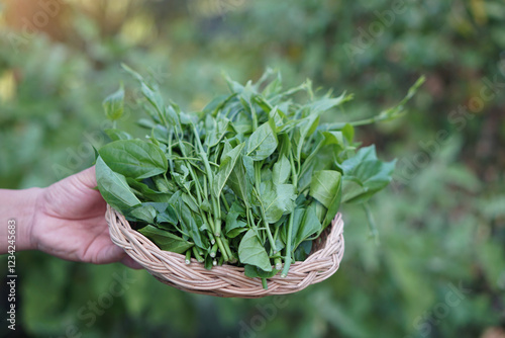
Operator: Estimate the camera's range to the light brown basket @ (228,274).
Options: 75 inches | 24 inches | 35 inches | 51 inches
Robot: 24 inches
Operator: Please report the distance between the lens and the point at (192,216).
Options: 25 inches | 14 inches
Robot: 25 inches
Operator: Estimate the camera's range to the point at (314,164).
Options: 27 inches | 13 inches | 56 inches | 116 inches
Robot: 27 inches
Operator: Let me know the depth of the point at (88,201).
Options: 30 inches | 49 inches
Robot: 30 inches
